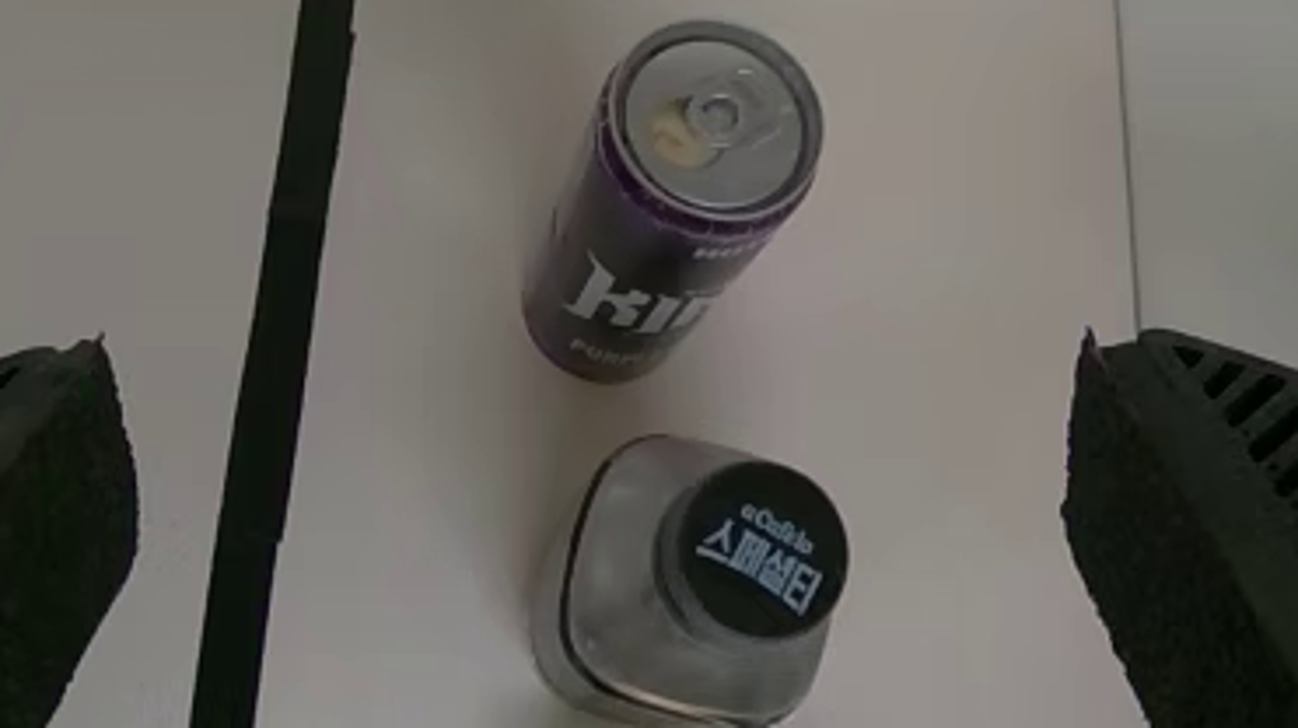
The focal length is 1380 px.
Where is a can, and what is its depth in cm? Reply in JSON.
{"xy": [669, 201], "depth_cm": 33.2}
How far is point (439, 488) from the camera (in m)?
0.443
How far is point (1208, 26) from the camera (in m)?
0.510
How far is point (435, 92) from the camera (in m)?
0.486
